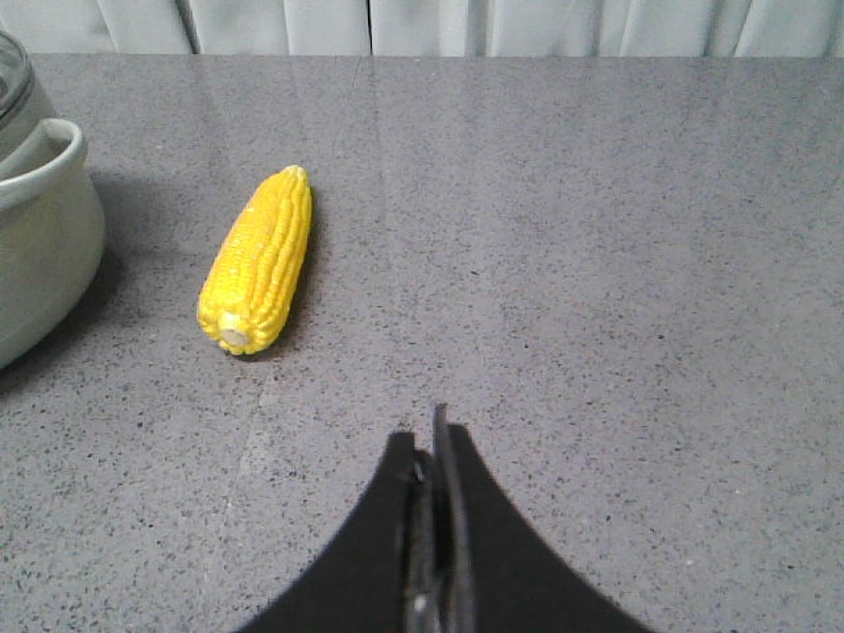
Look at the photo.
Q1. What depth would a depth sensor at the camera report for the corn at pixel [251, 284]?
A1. 0.378 metres

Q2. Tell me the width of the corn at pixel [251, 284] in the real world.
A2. 0.050 metres

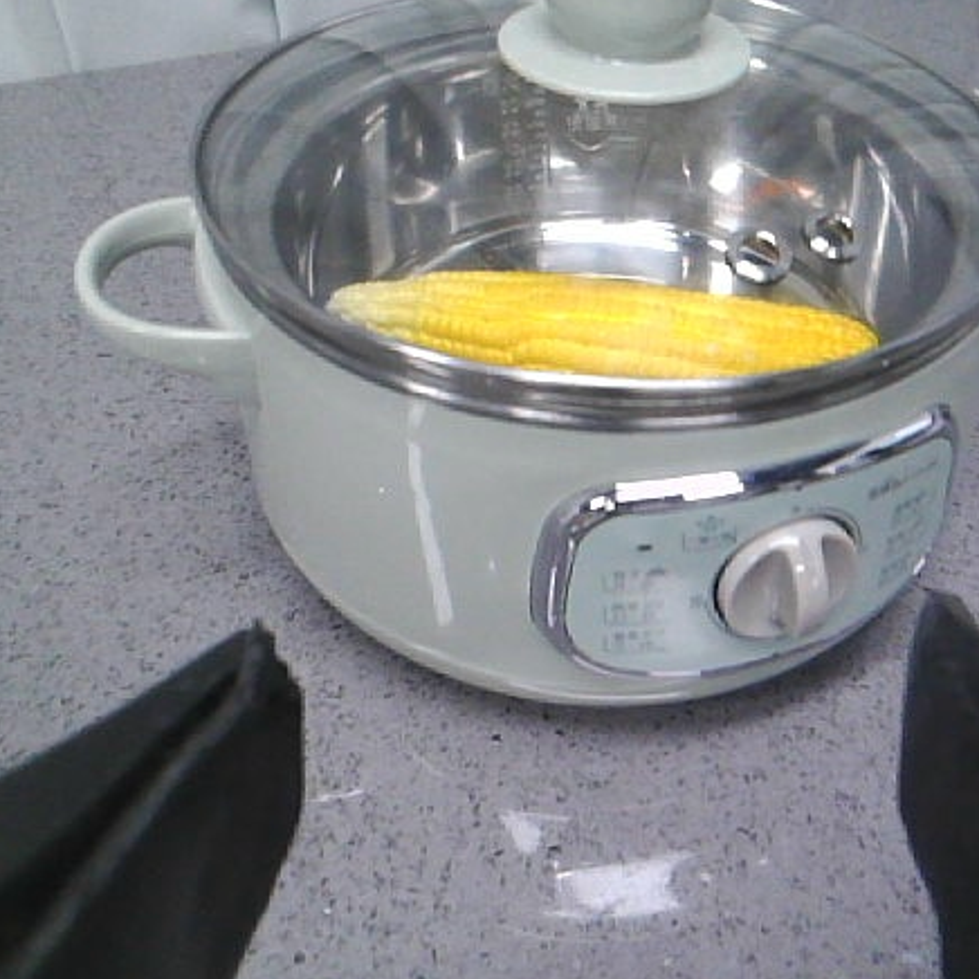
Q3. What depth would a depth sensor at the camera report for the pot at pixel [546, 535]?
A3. 0.268 metres

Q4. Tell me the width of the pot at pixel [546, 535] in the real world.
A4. 0.237 metres

